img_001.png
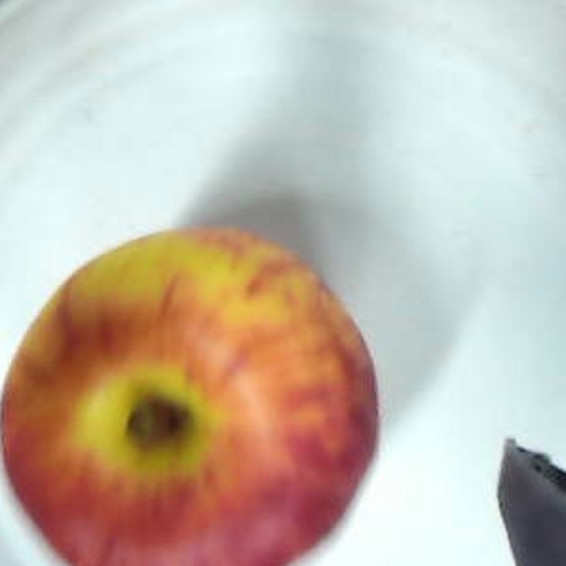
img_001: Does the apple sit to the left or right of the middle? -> left
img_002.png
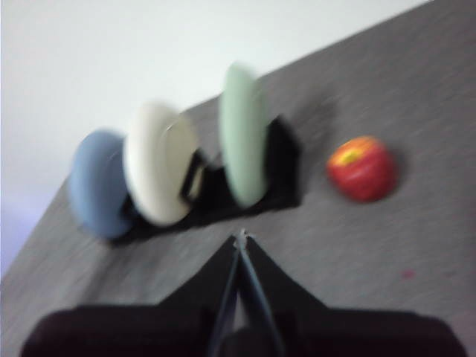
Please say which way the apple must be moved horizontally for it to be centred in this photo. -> left
